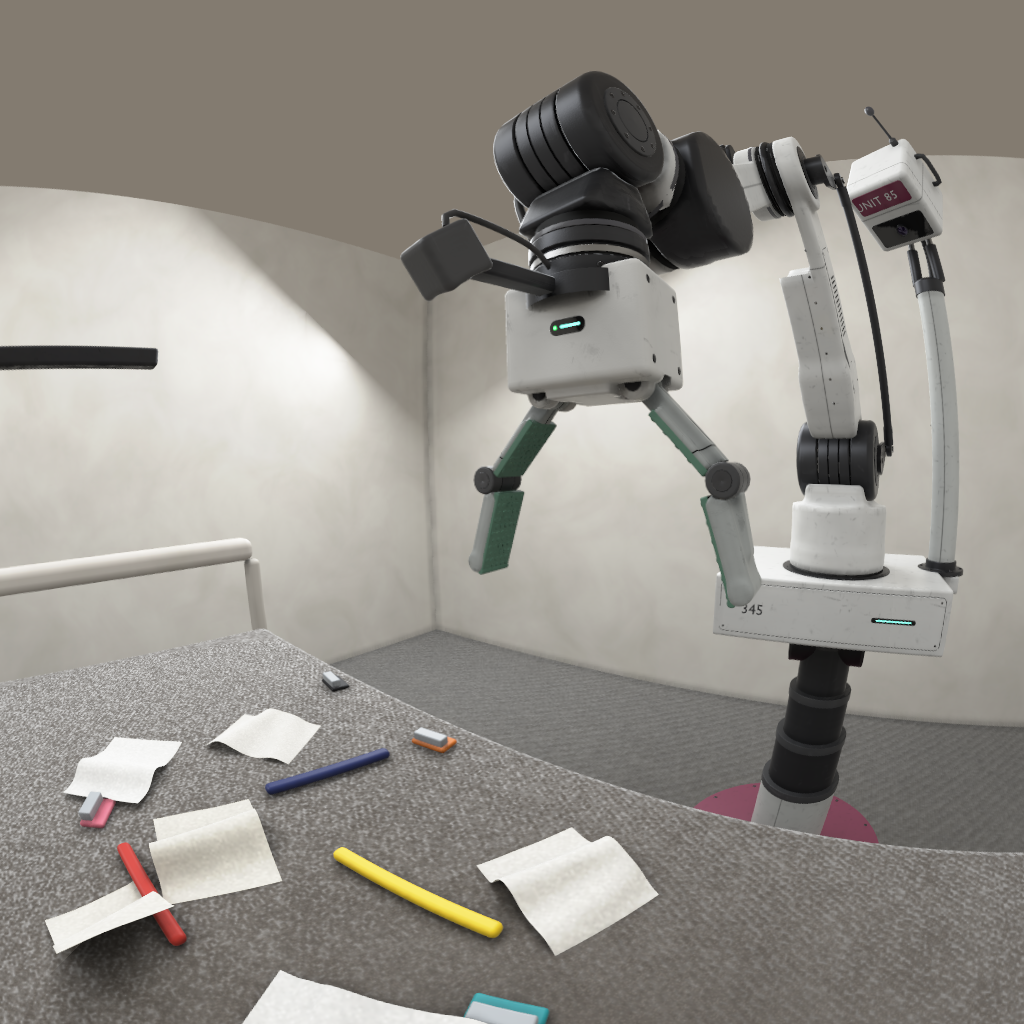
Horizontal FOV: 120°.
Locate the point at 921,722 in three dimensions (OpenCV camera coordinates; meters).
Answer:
(1.712, 0.880, 1.407)

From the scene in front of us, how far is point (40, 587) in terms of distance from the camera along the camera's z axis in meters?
0.611

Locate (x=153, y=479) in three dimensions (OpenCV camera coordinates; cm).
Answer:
(-157.0, -14.2, 174.5)

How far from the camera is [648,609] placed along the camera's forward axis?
2.221 metres

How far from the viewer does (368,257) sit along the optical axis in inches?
101.22

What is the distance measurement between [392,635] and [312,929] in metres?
2.747

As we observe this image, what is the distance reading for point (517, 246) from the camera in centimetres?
249.2

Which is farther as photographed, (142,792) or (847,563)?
(847,563)

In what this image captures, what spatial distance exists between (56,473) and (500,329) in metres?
2.344

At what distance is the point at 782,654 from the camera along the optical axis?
5.994ft

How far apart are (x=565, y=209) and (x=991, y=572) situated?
7.006 feet

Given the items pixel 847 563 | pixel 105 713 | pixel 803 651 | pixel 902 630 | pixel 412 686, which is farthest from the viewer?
pixel 412 686

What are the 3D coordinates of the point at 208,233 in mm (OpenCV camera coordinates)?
(-1476, -1354, 1793)

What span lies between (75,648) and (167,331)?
1452 mm

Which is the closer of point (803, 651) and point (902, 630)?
point (902, 630)

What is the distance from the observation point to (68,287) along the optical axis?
1.308m

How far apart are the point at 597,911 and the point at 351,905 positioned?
0.172 meters

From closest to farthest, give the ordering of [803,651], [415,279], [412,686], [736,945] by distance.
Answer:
[415,279] → [736,945] → [803,651] → [412,686]

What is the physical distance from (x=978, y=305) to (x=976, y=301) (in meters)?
0.018

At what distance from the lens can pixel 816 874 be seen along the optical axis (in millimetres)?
246

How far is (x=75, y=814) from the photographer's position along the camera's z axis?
26.6cm

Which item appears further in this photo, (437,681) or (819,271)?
(437,681)

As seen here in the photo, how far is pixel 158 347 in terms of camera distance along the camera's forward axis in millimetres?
1703
